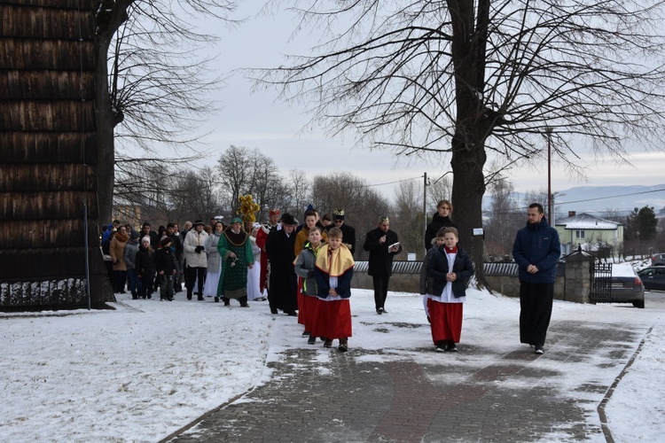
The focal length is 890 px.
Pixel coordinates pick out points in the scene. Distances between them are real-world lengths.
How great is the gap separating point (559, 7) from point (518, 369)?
11328 millimetres

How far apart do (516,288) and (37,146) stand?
20049 mm

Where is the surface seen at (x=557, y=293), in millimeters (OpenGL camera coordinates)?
(7349, -2363, -29078)

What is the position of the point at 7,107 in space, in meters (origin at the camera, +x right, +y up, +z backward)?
(-5.73, 2.01, -15.69)

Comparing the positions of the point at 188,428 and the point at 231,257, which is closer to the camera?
the point at 188,428

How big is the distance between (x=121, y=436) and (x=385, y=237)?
9.38m

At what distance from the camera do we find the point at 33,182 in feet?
51.9

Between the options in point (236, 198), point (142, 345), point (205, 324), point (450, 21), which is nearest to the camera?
point (142, 345)

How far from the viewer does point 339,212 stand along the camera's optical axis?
14570mm

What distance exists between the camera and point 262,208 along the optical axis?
78.0m

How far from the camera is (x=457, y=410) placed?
309 inches

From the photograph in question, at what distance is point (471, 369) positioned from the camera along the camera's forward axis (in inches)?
396

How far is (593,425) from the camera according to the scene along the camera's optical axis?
7238mm

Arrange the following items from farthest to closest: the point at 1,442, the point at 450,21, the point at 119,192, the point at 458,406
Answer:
the point at 119,192 → the point at 450,21 → the point at 458,406 → the point at 1,442

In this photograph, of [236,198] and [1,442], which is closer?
[1,442]

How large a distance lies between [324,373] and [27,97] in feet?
29.8

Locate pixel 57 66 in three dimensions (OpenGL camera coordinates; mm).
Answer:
(-4931, 2787, -15930)

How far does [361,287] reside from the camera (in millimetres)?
41688

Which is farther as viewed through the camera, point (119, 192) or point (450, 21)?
point (119, 192)

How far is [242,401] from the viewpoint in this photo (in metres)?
7.96

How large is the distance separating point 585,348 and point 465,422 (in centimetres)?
495

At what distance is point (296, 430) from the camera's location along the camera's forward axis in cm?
700

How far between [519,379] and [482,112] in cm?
1053
